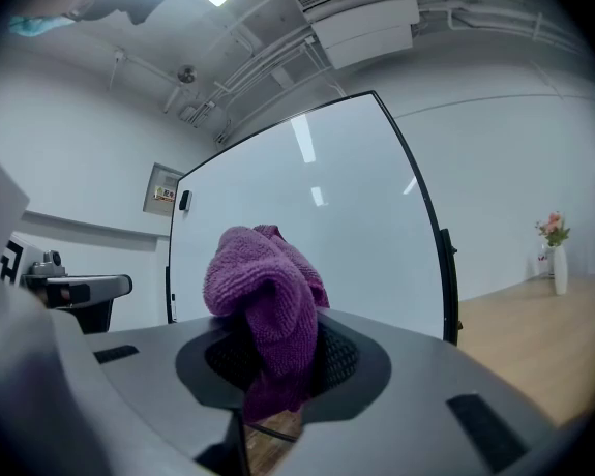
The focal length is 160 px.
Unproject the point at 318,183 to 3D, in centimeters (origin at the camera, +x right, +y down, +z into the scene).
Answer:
(6.7, -17.2, 47.4)

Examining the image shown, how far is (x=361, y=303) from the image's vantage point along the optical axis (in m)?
0.380

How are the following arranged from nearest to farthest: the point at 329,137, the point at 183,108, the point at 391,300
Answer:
the point at 391,300 → the point at 329,137 → the point at 183,108

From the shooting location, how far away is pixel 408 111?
0.911 m

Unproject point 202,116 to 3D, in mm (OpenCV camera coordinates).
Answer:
(-1208, -1566, 1456)

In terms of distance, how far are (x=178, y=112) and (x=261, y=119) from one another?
1.117 metres

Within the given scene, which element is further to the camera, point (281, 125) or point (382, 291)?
point (281, 125)

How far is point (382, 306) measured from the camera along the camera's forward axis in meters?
0.359

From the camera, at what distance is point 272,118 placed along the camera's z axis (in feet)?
5.044

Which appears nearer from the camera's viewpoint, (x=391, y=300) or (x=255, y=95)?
(x=391, y=300)

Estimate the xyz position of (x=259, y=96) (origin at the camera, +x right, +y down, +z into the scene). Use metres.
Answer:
(-0.471, -1.839, 1.538)

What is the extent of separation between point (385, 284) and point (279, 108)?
6.742 ft

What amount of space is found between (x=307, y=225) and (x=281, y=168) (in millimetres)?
242

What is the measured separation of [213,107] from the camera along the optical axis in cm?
138.9

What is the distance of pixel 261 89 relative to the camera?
4.761 feet

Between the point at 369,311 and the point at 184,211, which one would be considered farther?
the point at 184,211

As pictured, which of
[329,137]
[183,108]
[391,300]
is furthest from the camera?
[183,108]

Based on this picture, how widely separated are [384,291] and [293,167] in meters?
0.478

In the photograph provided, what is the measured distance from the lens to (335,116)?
0.481 meters

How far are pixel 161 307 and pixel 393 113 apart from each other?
2.789m

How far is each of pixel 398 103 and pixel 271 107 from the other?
1434mm

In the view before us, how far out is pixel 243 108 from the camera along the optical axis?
5.381 feet

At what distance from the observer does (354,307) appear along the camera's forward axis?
0.385m
